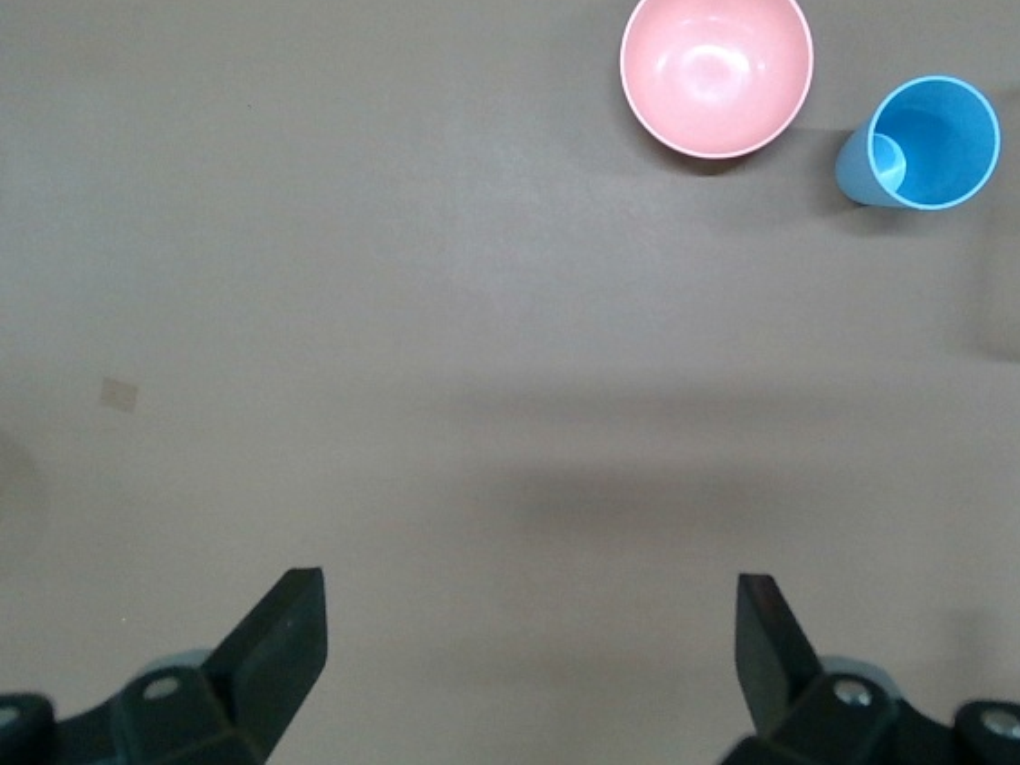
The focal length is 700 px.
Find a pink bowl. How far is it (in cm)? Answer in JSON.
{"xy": [717, 40], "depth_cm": 53.2}
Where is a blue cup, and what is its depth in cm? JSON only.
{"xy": [926, 151], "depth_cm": 51.9}
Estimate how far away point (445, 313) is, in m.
0.566
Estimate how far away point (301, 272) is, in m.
0.566
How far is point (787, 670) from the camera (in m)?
0.113
